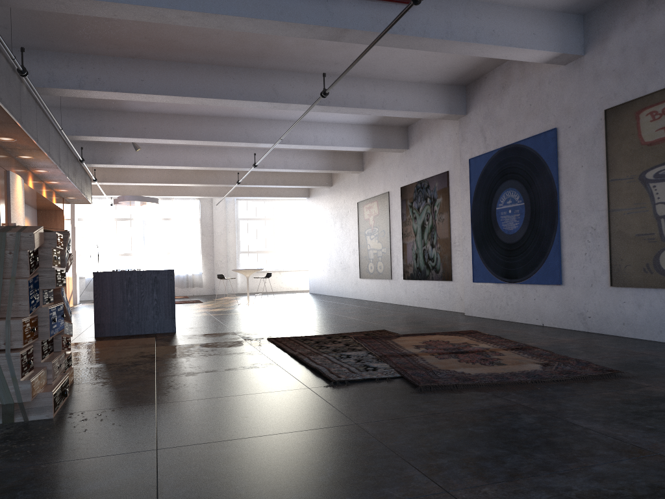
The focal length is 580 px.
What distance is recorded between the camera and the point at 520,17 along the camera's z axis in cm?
690

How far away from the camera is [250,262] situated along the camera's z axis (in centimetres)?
2317

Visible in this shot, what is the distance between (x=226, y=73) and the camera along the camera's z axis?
8.58 meters

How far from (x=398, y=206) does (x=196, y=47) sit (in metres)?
6.56

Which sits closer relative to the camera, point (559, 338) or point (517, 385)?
point (517, 385)

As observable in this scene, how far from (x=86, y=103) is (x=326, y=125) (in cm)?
459

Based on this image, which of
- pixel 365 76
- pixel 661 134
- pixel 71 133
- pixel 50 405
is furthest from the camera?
pixel 71 133

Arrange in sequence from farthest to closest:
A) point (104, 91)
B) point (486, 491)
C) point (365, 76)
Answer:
point (365, 76)
point (104, 91)
point (486, 491)

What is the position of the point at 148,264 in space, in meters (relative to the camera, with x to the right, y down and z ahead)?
(-7.82, 0.10, 21.56)

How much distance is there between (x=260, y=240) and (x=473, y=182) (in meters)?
14.8

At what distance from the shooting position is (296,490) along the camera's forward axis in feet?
7.81

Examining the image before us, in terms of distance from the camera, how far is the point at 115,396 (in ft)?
14.1

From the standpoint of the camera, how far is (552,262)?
309 inches

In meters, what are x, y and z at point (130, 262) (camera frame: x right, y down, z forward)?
(-8.48, 0.00, 21.51)

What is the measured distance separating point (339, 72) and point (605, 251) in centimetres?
481

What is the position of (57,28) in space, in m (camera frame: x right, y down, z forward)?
(-3.70, -2.88, 7.11)

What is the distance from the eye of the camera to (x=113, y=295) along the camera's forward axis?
8.53 metres

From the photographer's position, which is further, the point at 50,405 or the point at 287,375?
the point at 287,375

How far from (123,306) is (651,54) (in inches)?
301

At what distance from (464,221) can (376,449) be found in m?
7.60

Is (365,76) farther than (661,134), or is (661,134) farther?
(365,76)

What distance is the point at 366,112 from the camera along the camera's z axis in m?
9.52

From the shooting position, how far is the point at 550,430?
10.2ft
